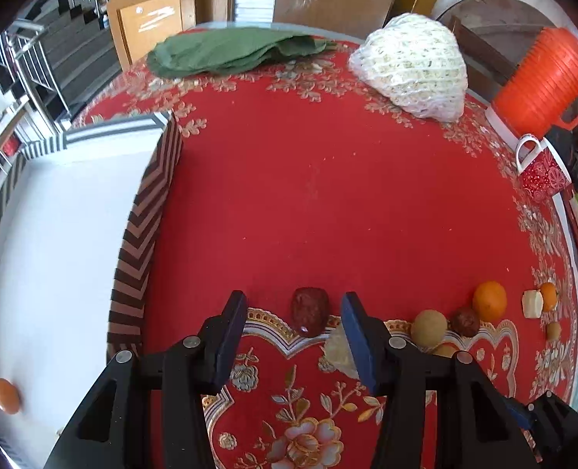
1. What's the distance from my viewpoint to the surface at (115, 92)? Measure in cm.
Looks like 20.7 cm.
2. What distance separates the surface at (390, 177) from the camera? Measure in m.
0.182 m or so.
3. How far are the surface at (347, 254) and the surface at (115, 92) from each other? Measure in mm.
About 338 mm apart.
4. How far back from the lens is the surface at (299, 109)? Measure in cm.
It's about 20.5 cm away.
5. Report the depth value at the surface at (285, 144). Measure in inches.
Around 7.2 in.
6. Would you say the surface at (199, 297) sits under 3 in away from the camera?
no
